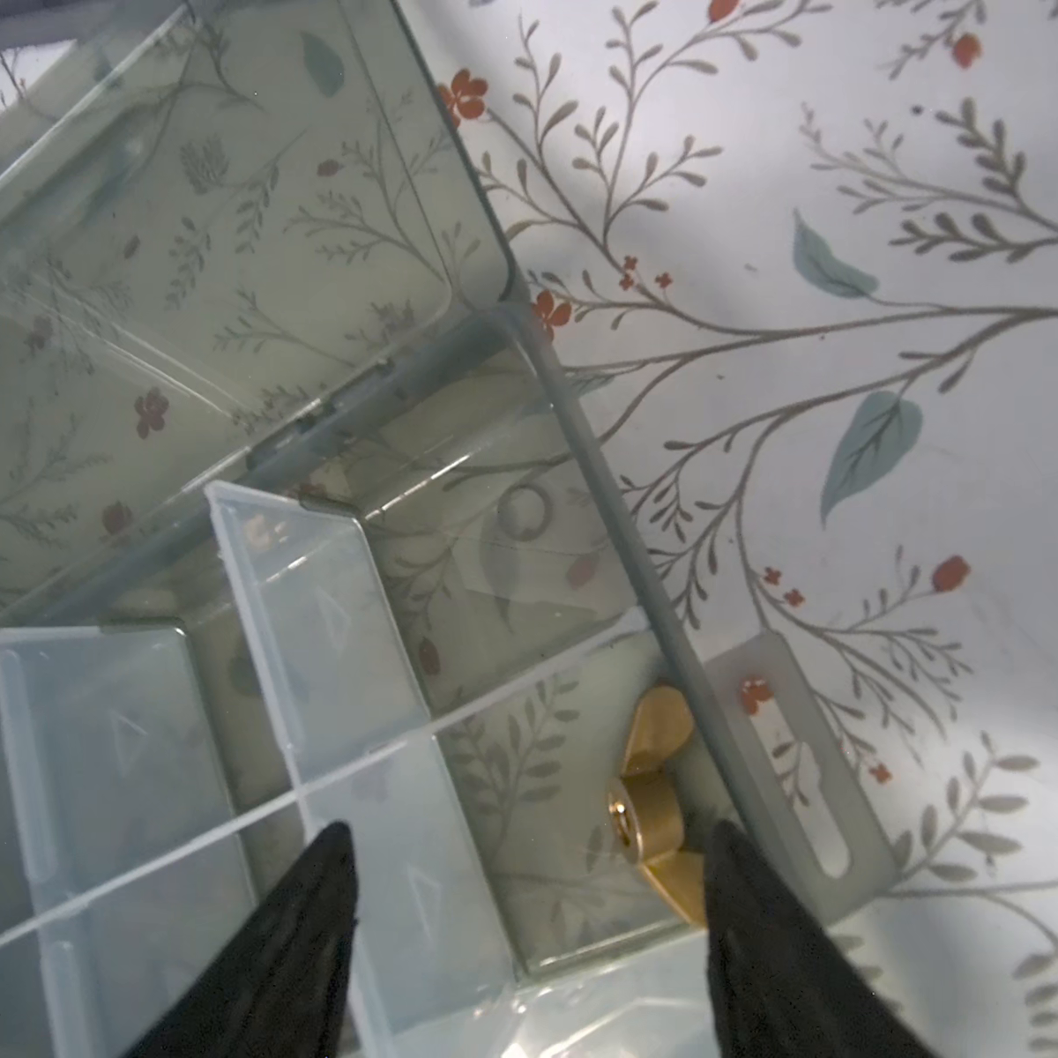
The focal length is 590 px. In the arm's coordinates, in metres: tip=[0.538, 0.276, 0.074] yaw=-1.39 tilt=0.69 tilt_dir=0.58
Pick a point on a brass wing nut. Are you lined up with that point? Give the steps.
Brass wing nut: pixel (645, 805)
Going straight down, the gripper lands at: (607, 777)
Gap right in the picture ~ 0.012 m
Gap up in the picture ~ -0.002 m
Picture right, in the arm's axes = (cos(yaw), sin(yaw)) = (cos(-1.39), sin(-1.39)) = (0.180, -0.984)
Picture up, in the arm's axes = (-sin(yaw), cos(yaw)) = (0.984, 0.180)
Move = gap right * picture right + gap up * picture up = 0.012 * (0.180, -0.984) + (-0.002) * (0.984, 0.180) = (0.000, -0.012) m
Target = tip + move = (0.538, 0.276) + (0.000, -0.012) = (0.538, 0.264) m
Distance to move = sqrt(0.000**2 + (-0.012)**2) = 0.012 m
Lined up (within 0.02 m)? 0.012 < 0.02, so yes
